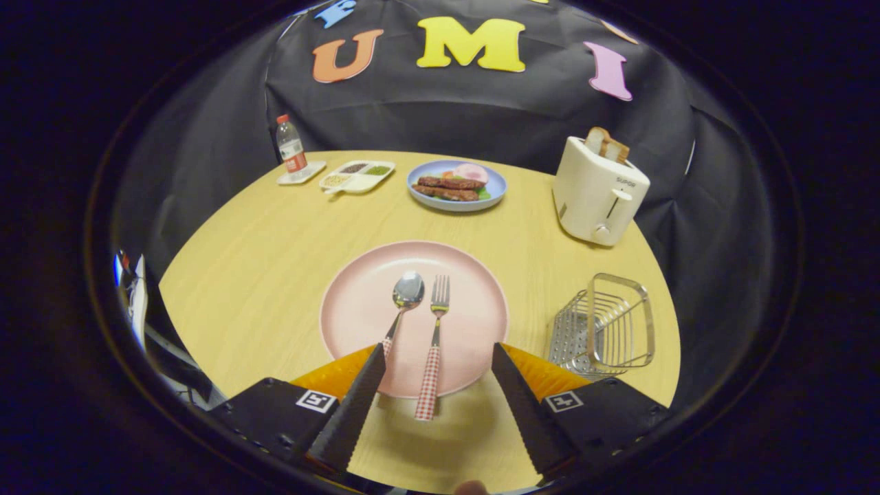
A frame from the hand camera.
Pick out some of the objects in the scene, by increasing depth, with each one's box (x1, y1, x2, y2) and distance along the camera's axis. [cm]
pink plate: [319, 241, 508, 398], 22.8 cm
spoon with checkered handle: [382, 271, 424, 360], 24.6 cm
white toaster: [553, 137, 650, 245], 28.0 cm
grilled meat: [413, 184, 478, 201], 36.8 cm
plastic bottle: [276, 114, 309, 180], 36.9 cm
white divided sauce dish: [319, 160, 395, 193], 43.2 cm
blue plate: [407, 160, 507, 212], 44.9 cm

